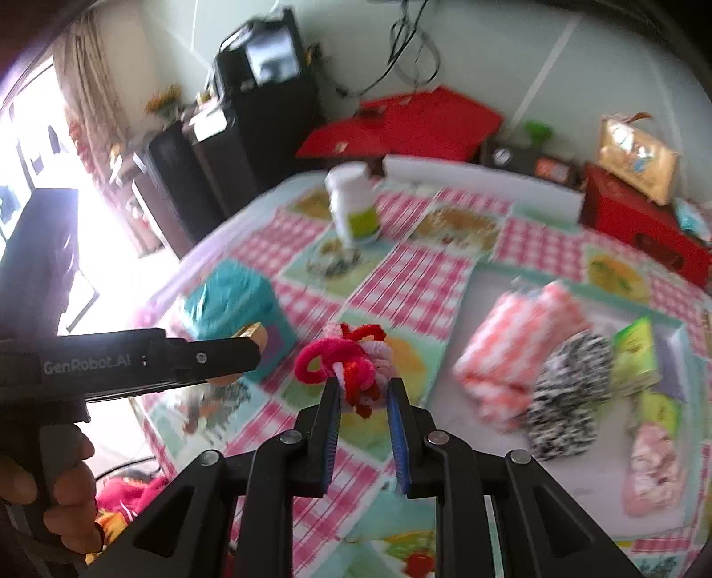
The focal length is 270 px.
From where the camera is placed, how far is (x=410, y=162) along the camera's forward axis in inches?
19.00

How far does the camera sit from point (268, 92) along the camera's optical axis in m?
0.542

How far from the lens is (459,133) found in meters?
0.406

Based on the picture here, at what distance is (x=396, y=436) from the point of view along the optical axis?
0.087 m

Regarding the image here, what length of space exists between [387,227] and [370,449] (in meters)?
0.296

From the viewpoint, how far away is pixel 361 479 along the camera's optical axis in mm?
172

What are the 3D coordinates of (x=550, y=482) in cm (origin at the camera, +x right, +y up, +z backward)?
(5.1, -4.6, -5.0)

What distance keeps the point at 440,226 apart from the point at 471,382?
24.6 centimetres

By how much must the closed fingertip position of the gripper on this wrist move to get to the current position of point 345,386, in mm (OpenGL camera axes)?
(-8, 6, 17)

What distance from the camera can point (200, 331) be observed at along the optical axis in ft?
0.608

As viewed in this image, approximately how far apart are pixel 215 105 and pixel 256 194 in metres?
0.341

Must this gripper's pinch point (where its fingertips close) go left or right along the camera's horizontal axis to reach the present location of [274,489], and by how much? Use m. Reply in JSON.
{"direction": "left", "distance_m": 0.022}

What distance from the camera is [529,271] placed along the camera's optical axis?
0.235 metres

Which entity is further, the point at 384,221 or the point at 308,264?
the point at 384,221

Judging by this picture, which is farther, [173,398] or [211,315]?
[173,398]

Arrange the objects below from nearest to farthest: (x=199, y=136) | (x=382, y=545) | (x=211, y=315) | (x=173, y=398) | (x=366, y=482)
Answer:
1. (x=382, y=545)
2. (x=366, y=482)
3. (x=211, y=315)
4. (x=173, y=398)
5. (x=199, y=136)

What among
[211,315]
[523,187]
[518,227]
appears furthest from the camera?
[523,187]

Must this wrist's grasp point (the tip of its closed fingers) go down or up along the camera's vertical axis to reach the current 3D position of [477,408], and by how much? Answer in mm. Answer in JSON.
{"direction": "down", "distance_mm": 37}

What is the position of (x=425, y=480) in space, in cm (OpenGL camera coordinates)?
(1.8, -4.6, -6.3)

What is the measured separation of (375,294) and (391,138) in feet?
1.290

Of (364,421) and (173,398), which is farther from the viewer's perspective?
(173,398)

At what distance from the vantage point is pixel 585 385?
0.395 feet

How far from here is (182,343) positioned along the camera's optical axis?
0.097 m

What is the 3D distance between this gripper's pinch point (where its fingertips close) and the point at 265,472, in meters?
0.075

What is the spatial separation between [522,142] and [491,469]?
78.3cm

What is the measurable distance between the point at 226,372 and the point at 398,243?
283mm

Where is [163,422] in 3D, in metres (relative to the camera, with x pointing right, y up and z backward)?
(-0.215, -0.119, -0.222)
